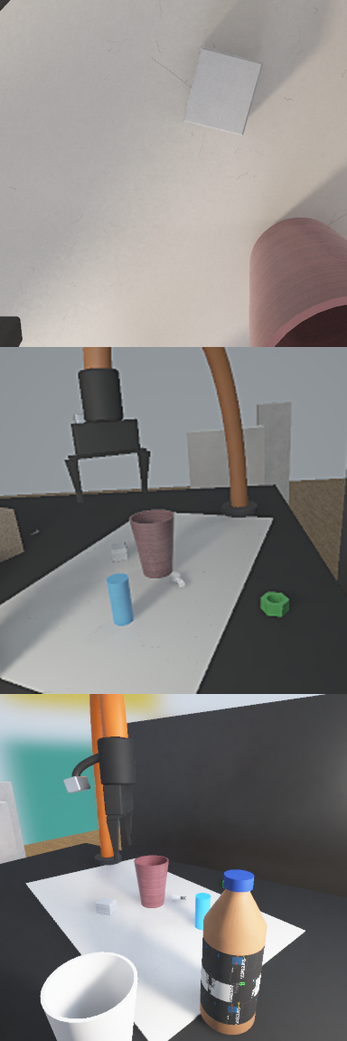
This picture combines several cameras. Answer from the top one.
The point at (x=90, y=256) or the cup @ (x=322, y=280): which one is nearer the camera?
A. the cup @ (x=322, y=280) B. the point at (x=90, y=256)
=> A.
Find the depth of the point at (x=0, y=176).
A. 50.1 cm B. 186.2 cm C. 96.6 cm D. 26.0 cm
=> D.
depth of the point at (x=143, y=96)
A. 16.9 cm B. 11.6 cm C. 24.6 cm
=> C.
Depth of the point at (x=124, y=341) minus depth of the point at (x=285, y=312)?
A. 2.9 cm B. 1.5 cm C. 11.5 cm D. 5.8 cm
=> C.
depth of the point at (x=272, y=311)
A. 17.7 cm B. 29.0 cm C. 47.6 cm D. 10.8 cm
=> A.
Between the point at (x=90, y=256) and the cup @ (x=322, y=280), what's the distance?
A. 13.6 cm B. 7.0 cm
=> A.
